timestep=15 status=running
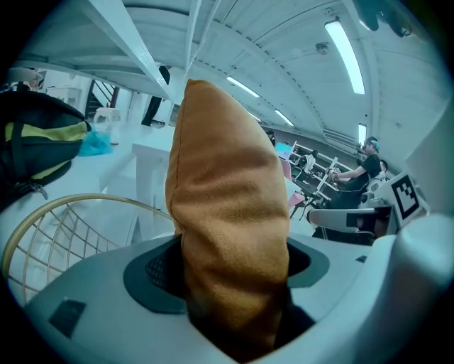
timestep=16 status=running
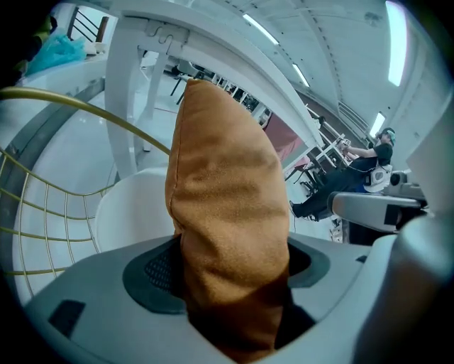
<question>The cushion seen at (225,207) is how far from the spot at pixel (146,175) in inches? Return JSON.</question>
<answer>{"result_in": 8.0}</answer>
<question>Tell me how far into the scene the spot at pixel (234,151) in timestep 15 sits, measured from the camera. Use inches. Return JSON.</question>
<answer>{"result_in": 3.9}</answer>
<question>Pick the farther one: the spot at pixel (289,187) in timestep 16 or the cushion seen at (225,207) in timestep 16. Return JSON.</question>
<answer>{"result": "spot at pixel (289,187) in timestep 16"}</answer>
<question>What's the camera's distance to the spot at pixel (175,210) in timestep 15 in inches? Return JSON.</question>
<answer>{"result_in": 3.6}</answer>
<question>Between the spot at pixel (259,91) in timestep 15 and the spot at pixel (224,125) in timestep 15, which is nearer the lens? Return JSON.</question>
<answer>{"result": "spot at pixel (224,125) in timestep 15"}</answer>
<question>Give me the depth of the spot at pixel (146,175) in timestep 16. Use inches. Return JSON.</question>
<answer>{"result_in": 7.4}</answer>
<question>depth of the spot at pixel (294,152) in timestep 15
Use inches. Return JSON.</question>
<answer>{"result_in": 170.9}</answer>
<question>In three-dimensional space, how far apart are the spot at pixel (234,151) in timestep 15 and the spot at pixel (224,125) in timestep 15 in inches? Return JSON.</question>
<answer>{"result_in": 1.2}</answer>
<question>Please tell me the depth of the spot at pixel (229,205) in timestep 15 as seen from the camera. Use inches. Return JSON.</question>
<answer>{"result_in": 3.5}</answer>
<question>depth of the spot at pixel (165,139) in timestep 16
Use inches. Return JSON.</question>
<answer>{"result_in": 35.9}</answer>
